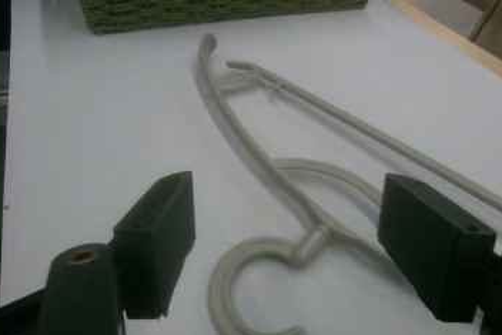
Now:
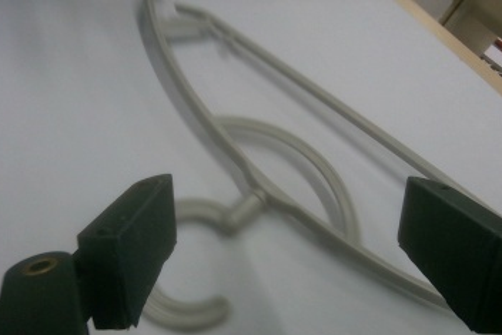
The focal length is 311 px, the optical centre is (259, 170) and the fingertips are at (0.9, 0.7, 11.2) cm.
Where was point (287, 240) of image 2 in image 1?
[353, 271]
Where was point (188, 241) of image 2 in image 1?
[263, 276]
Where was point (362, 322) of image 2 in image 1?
out of view
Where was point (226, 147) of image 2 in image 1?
[285, 186]
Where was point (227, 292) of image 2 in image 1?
[303, 323]
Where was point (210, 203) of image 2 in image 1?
[278, 240]
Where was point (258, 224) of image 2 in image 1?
[325, 258]
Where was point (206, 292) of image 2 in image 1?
[283, 323]
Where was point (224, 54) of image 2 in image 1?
[273, 100]
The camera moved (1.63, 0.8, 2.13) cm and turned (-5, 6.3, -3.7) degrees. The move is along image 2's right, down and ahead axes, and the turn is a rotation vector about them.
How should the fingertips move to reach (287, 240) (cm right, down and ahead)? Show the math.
Same point in image 1: (353, 271)
Lens distortion: small
Without the rotation = (353, 271) rotated by (5, -6.3, 3.7) degrees = (309, 244)
Shift in x = 309 - 287 = 22 px
Pixels from centre = 309 - 259 = 50 px
Depth = (focal length · move right - pixels from centre · move ahead) / shift = (311 · 1.63 - 50 · 2.13) / 22 = (506.93 - 106.5) / 22 = 400.43 / 22 = 18.2 cm
Right of the camera = (x - centre x) · depth / focal length = (287 - 259) · 18.2 / 311 = 1.6 cm
Down from the camera = (y - centre y) · depth / focal length = (240 - 170) · 18.2 / 311 = 4.1 cm
Offset = (right, down, depth) - fingertips = (1.6, 4.1, 18.2) - (0.9, 0.7, 11.2) = (0.7, 3.4, 7.0) cm
Between the fingers? no
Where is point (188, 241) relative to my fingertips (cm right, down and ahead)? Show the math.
Same point in image 1: (263, 276)
Lens distortion: small
Without the rotation = (263, 276) rotated by (5, -6.3, 3.7) degrees = (223, 246)
Shift in x = 223 - 188 = 35 px
Pixels from centre = 223 - 259 = -36 px
Depth = (focal length · move right - pixels from centre · move ahead) / shift = (311 · 1.63 - (-36) · 2.13) / 35 = (506.93 - (-76.68)) / 35 = 583.61 / 35 = 16.7 cm
Right of the camera = (x - centre x) · depth / focal length = (188 - 259) · 16.7 / 311 = -3.8 cm
Down from the camera = (y - centre y) · depth / focal length = (241 - 170) · 16.7 / 311 = 3.8 cm
Offset = (right, down, depth) - fingertips = (-3.8, 3.8, 16.7) - (0.9, 0.7, 11.2) = (-4.7, 3.1, 5.5) cm
Between the fingers? no
